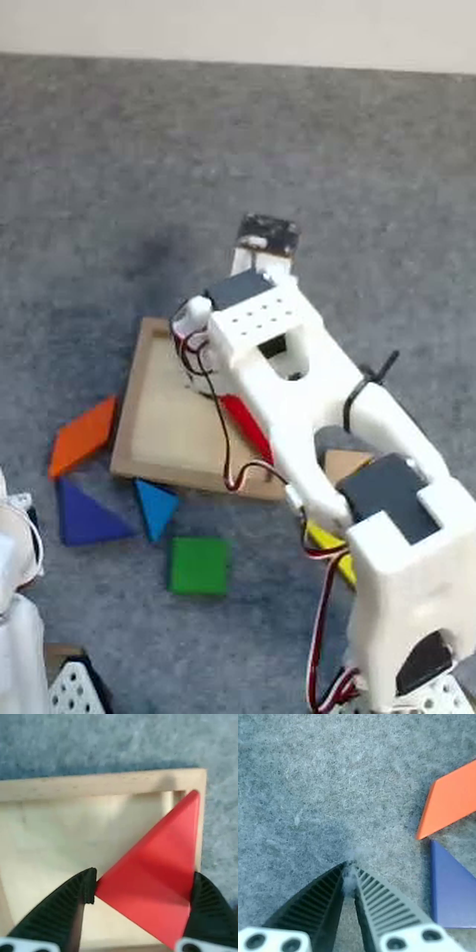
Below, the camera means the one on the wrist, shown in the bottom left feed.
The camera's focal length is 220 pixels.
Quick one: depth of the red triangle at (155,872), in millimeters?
110 millimeters
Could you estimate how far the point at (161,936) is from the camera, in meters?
0.129 meters
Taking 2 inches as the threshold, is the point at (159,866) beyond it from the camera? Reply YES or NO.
YES
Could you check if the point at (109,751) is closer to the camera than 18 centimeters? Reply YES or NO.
YES
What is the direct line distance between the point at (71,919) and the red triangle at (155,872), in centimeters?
4.6 centimeters
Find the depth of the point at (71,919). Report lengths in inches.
3.3 inches
